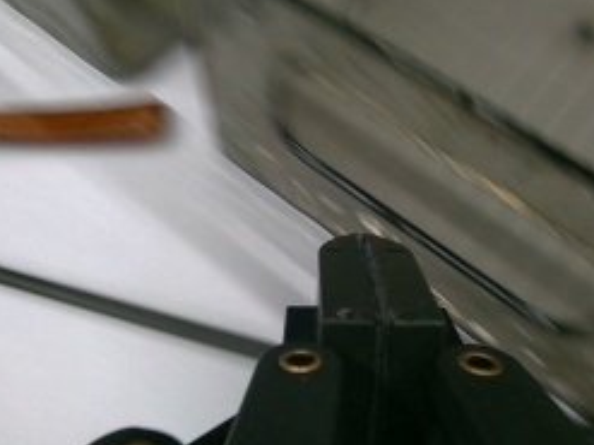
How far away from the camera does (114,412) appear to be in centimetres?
13.4

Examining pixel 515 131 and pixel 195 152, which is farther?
pixel 195 152

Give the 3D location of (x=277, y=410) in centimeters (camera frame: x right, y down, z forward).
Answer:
(-0.2, 2.2, 6.1)

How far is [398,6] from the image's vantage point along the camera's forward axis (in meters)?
0.202

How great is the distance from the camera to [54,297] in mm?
148

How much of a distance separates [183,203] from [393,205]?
72 mm

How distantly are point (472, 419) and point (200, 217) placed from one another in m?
0.114

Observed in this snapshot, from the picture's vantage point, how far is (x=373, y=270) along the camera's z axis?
0.295ft

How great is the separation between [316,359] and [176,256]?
91 mm

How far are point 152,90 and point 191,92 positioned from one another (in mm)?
13

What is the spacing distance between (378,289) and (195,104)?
4.63 inches

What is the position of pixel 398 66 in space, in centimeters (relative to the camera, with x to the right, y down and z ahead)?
(1.7, -2.7, 9.0)

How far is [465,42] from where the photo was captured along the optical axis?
0.195 metres

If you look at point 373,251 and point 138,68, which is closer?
point 373,251

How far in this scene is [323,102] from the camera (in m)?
0.111

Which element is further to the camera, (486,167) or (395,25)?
(395,25)

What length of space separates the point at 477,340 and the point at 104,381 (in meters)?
0.100

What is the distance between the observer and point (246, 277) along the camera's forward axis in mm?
150

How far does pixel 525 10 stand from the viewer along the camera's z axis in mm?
204

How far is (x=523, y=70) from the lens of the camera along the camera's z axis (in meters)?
0.190

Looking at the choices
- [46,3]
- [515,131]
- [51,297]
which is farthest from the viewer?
[46,3]

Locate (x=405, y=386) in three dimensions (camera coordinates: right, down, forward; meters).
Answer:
(0.016, 0.024, 0.075)

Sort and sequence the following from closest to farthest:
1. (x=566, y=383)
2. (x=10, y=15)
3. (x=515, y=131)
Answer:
1. (x=515, y=131)
2. (x=566, y=383)
3. (x=10, y=15)
